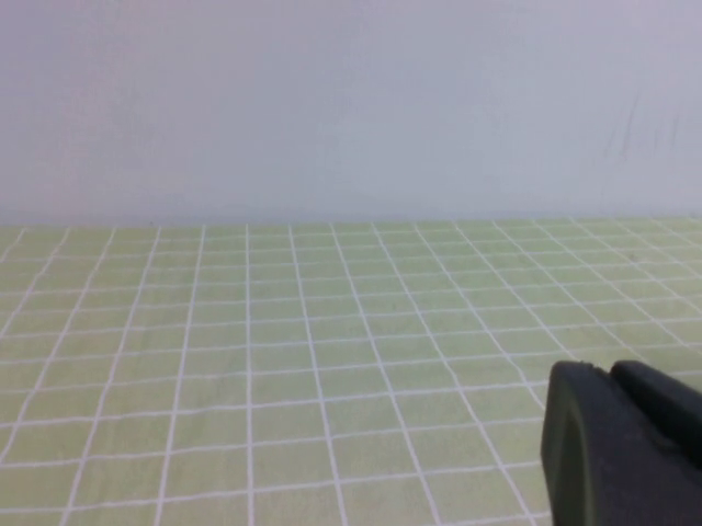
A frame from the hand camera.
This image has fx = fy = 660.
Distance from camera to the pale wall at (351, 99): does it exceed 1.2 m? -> No.
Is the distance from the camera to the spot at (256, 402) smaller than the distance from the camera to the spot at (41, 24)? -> Yes.
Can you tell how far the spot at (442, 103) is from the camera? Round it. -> Approx. 0.73 m.
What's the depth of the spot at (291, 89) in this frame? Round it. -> Approx. 0.70 m.
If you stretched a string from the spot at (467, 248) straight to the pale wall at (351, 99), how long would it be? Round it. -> Approx. 0.20 m.
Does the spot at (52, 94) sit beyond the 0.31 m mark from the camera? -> Yes.
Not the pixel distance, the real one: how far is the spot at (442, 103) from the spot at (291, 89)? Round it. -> Approx. 0.17 m.
